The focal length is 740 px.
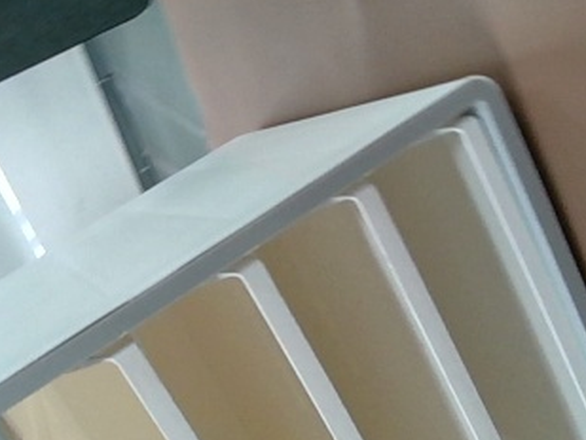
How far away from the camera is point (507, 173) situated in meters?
0.38

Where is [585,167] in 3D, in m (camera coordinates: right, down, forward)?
(0.140, -0.025, 0.364)

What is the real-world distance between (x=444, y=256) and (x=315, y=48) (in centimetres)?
17.1

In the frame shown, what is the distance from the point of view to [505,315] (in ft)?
1.48

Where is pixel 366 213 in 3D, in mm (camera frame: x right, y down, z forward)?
(34, -3, 351)

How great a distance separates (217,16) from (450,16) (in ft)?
0.96

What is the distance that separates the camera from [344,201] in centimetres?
36.4

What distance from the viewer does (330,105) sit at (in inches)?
21.46

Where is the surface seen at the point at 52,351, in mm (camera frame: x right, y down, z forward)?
(-98, 54, 292)

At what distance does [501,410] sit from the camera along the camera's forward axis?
0.53 m

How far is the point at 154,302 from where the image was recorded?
306 millimetres

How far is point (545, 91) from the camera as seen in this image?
35.9 centimetres

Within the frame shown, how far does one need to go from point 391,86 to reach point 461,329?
0.17 metres

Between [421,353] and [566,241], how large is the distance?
0.312 feet

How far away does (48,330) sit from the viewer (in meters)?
0.33

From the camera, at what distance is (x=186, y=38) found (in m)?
0.72
